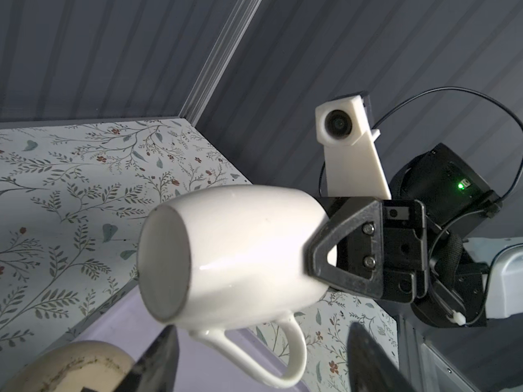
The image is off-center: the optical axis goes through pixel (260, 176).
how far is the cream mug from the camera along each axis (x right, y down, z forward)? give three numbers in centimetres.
[-1.7, 2.5, 12.7]
